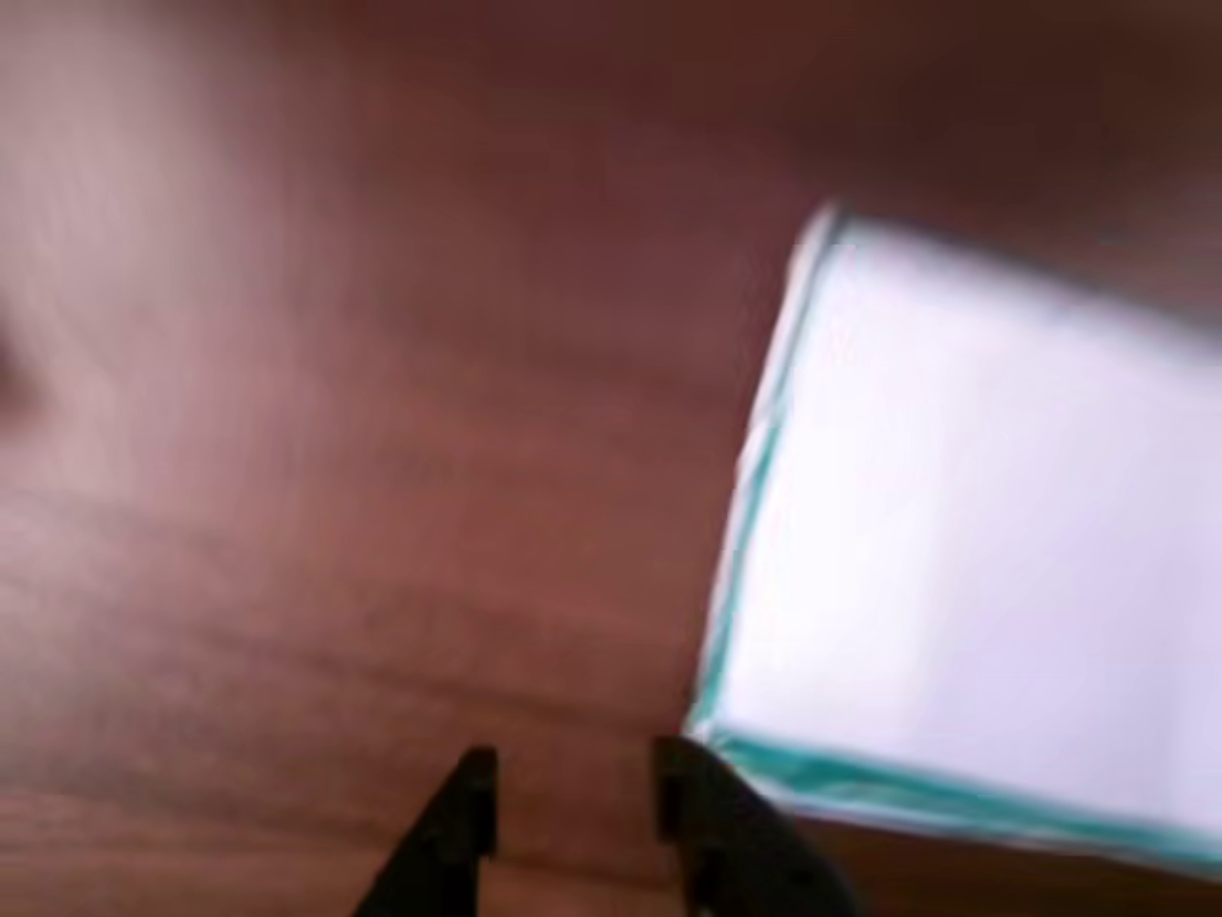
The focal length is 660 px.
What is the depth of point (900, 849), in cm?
19.8
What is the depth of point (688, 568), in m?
0.20
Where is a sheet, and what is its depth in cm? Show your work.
Location: (974, 554)
Opposite edges: (946, 834), (1061, 283)
Apparent size = sqrt((1061 - 946)^2 + (834 - 283)^2) = 563 px
Real size ≈ 17.8 cm
Distance = focal length * real size / apparent size = 660 * 17.8 / 563 = 20.9 cm
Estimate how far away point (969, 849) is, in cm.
20.0
